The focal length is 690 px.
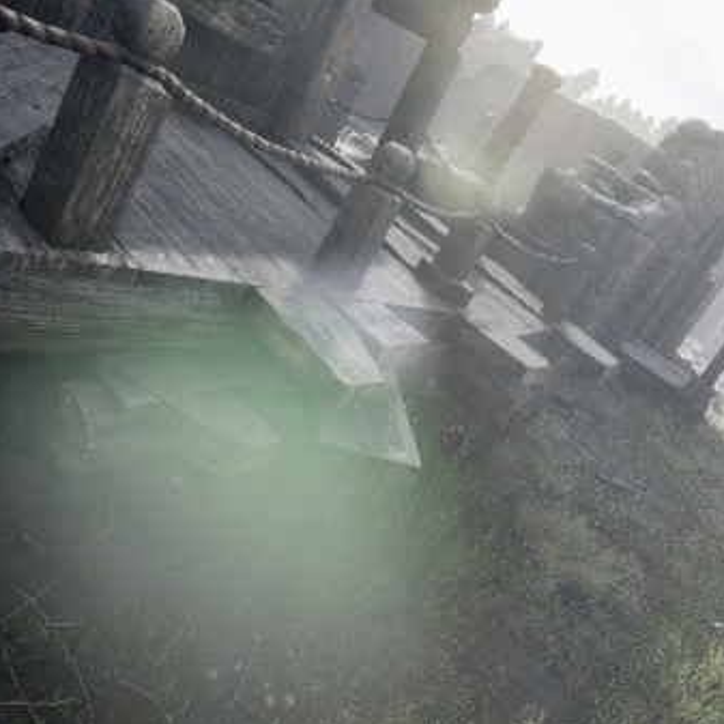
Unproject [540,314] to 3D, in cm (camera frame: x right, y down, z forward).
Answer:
(172, -47, 647)

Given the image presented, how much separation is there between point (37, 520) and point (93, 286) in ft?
7.48

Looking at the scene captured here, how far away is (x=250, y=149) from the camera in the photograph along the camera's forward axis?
16.2 feet

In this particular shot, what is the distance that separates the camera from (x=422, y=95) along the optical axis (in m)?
6.91

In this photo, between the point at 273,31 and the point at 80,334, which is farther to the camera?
the point at 273,31

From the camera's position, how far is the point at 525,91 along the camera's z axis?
11263 mm

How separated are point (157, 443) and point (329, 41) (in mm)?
3803

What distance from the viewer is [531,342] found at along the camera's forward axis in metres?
6.12

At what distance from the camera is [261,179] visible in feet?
14.6

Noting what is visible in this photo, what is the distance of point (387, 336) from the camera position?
3.23 metres

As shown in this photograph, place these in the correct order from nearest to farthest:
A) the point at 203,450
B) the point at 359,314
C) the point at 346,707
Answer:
1. the point at 203,450
2. the point at 359,314
3. the point at 346,707

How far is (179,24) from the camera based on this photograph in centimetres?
197

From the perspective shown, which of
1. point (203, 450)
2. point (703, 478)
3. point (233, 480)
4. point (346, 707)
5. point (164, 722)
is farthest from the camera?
point (703, 478)

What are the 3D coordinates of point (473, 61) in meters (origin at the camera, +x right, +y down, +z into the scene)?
(11.02, -29.56, 62.88)

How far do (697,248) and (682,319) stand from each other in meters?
8.78

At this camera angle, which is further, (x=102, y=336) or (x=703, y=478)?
(x=703, y=478)

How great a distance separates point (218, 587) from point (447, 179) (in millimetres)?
6398

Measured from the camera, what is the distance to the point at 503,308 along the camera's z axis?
6.15 m

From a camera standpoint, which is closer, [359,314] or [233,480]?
[359,314]

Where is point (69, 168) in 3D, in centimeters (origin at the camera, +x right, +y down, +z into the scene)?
(-85, -58, 203)

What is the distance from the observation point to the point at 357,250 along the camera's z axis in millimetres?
3321

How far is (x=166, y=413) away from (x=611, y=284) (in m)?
6.78

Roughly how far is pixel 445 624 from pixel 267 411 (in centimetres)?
270
